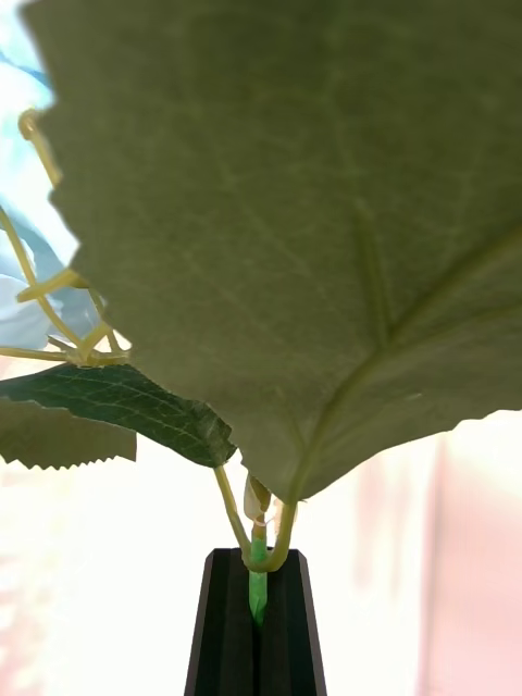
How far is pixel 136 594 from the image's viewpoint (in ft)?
1.141

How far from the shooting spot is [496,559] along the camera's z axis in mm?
299

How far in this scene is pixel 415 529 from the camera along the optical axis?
1.033ft

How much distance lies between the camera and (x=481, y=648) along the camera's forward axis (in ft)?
0.962

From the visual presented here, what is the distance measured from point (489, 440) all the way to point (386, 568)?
0.399 feet

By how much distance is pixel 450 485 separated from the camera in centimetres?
31.4

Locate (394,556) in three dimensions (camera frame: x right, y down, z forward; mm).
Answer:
(101, 155, 315)

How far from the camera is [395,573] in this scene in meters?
0.313

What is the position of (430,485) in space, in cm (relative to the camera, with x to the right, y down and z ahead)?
(12.8, 10.3, 31.7)

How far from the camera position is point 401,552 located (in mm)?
314

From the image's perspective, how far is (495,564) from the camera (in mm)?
299

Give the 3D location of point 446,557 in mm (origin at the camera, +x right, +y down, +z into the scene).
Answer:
(137, 152, 307)

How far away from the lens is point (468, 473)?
0.312 meters
